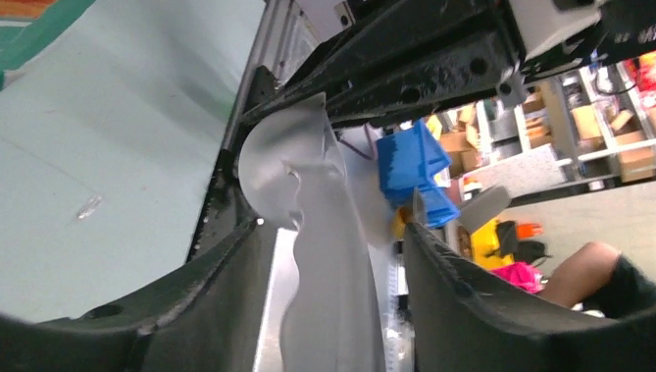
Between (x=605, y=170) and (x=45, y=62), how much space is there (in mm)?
4348

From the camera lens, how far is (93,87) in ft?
1.286

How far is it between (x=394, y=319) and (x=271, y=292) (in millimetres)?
378

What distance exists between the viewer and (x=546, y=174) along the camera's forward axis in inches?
146.66

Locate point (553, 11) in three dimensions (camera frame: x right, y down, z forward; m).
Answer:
(0.094, -0.073, 0.171)

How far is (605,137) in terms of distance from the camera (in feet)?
12.025

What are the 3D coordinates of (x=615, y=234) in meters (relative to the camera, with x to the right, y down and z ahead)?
(2.722, 0.455, 3.908)

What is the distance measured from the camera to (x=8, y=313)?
301mm

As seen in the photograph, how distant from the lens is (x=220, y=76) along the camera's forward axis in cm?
55.0

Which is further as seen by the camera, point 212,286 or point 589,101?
point 589,101

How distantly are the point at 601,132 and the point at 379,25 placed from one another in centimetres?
430.3

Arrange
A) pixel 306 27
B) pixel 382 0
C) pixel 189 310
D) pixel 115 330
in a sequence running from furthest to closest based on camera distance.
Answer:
pixel 306 27 > pixel 382 0 > pixel 189 310 > pixel 115 330

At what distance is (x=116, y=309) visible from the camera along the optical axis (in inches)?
2.91

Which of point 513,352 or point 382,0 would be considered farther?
point 382,0

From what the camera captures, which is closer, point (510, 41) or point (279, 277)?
point (510, 41)

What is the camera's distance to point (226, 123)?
0.540 m

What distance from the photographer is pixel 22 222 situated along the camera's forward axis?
319 millimetres

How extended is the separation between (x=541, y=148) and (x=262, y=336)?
3663mm

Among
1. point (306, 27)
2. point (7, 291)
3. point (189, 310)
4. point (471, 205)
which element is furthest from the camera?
point (471, 205)

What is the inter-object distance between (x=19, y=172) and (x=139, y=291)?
12.21 inches

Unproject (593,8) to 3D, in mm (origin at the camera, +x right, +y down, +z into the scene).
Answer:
(102, -68, 157)

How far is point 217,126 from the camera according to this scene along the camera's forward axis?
524 millimetres

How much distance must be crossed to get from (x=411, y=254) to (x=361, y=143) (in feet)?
2.480
